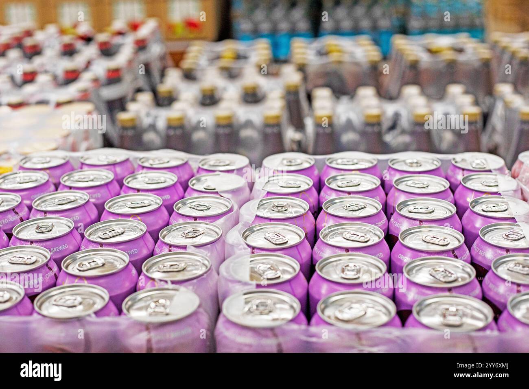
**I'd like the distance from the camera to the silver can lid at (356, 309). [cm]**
60.9cm

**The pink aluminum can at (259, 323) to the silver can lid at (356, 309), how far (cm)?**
7.0cm

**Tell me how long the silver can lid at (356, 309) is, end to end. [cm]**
5.5cm

